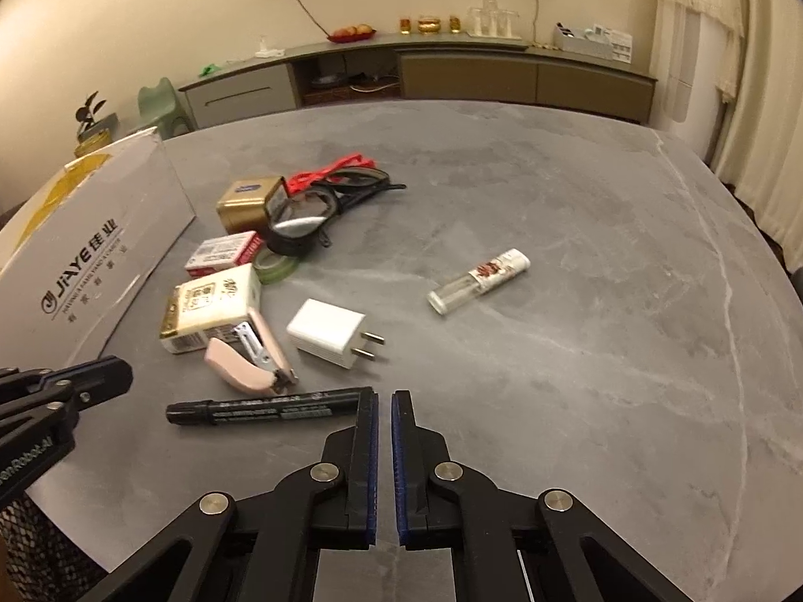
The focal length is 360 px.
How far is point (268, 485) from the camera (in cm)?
19.2
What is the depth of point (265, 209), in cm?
29.7
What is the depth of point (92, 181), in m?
0.225
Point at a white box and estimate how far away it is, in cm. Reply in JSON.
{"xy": [125, 186], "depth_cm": 26.4}
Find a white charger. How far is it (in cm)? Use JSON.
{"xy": [327, 331], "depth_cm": 23.4}
